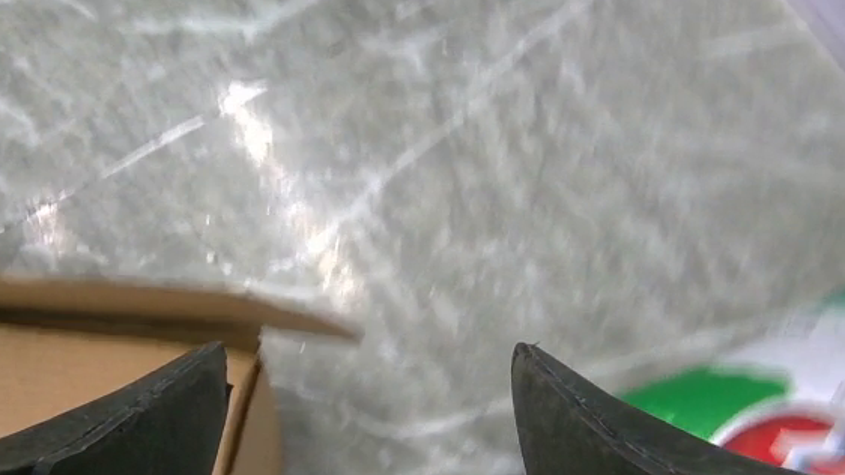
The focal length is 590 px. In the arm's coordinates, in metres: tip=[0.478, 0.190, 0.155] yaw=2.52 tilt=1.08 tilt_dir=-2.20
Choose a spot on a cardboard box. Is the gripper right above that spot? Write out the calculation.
Cardboard box: pixel (2, 353)
Spot straight below the gripper: (378, 380)
Gap right in the picture ≈ -0.118 m
Gap up in the picture ≈ 0.003 m
Picture right, in the arm's axes = (cos(yaw), sin(yaw)) = (cos(2.52), sin(2.52)) = (-0.813, 0.582)
Picture up, in the arm's axes = (-sin(yaw), cos(yaw)) = (-0.582, -0.813)
Move = gap right × picture right + gap up × picture up = -0.118 × (-0.813, 0.582) + 0.003 × (-0.582, -0.813) = (0.094, -0.071) m
Goal = tip + move = (0.478, 0.190) + (0.094, -0.071) = (0.572, 0.119) m
Length of the move = √(0.094² + (-0.071)²) = 0.118 m
Lined up (within 0.02 m)? 0.118 ≥ 0.02, so no
